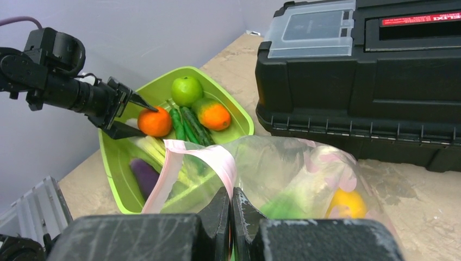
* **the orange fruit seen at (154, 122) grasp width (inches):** 3
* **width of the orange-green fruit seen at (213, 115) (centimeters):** 6
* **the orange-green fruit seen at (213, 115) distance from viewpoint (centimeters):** 51
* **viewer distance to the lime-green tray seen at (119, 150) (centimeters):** 53
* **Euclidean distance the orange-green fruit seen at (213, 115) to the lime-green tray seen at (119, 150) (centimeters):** 23
